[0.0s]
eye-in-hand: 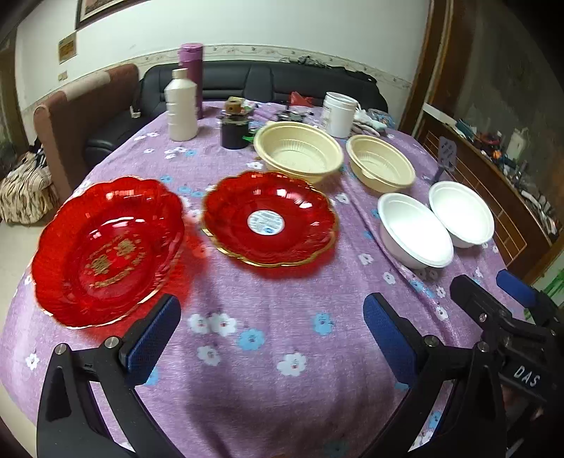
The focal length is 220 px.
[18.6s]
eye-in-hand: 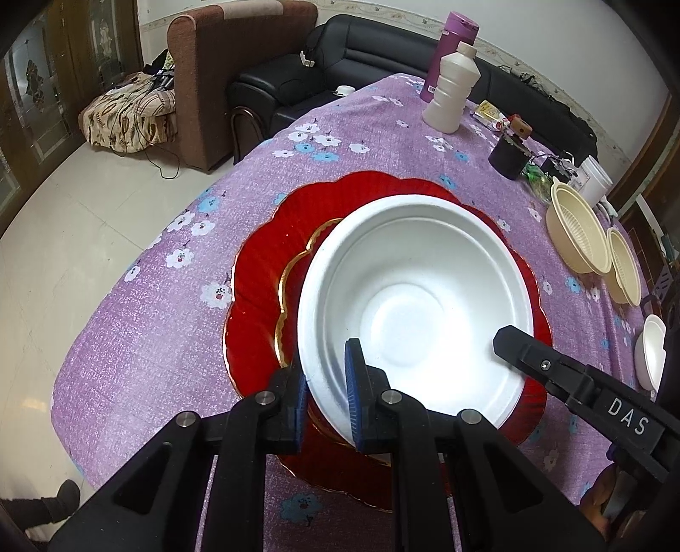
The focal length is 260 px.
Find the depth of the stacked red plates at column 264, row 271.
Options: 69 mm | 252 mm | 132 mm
132 mm
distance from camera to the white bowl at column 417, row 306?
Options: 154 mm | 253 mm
154 mm
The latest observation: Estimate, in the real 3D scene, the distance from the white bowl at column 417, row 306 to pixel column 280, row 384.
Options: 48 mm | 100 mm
100 mm
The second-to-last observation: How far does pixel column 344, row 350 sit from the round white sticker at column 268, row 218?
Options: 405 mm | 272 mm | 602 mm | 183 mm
183 mm
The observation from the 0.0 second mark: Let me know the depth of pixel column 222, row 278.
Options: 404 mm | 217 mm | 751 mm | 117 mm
217 mm
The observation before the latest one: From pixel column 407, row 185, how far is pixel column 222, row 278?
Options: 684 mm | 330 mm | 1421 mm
330 mm
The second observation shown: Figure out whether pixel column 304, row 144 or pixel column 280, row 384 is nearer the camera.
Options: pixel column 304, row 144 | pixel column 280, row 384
pixel column 280, row 384
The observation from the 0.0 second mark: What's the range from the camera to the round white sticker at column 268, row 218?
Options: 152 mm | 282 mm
282 mm
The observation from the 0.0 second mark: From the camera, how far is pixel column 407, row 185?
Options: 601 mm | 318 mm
318 mm
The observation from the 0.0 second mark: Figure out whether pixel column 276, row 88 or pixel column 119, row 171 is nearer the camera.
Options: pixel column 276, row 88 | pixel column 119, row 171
pixel column 119, row 171
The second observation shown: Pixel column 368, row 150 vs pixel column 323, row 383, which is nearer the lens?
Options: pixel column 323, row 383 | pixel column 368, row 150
pixel column 323, row 383
